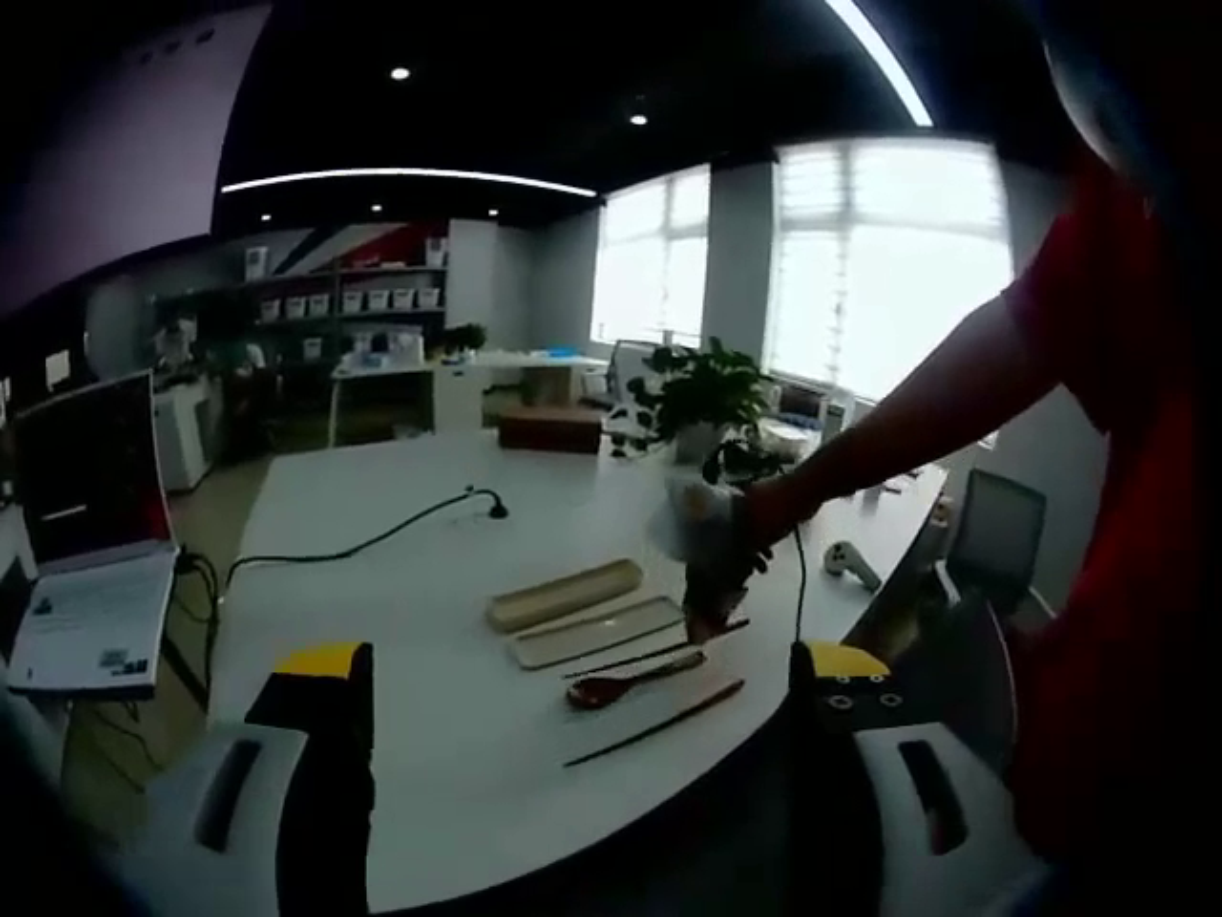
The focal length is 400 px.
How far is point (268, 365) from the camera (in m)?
3.324
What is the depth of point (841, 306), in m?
2.269
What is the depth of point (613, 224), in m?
4.390
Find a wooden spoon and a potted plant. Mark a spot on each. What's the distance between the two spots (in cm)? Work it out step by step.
Wooden spoon: at (596, 692), depth ~ 38.6 cm
Potted plant: at (707, 396), depth ~ 110.9 cm
Gap in the image plane ~ 53.5 cm
Depth gap = 110.9 - 38.6 = 72.3 cm
Total distance = sqrt(gap in the image plane**2 + depth gap**2) = sqrt(53.5**2 + 72.3**2) = 89.9 cm
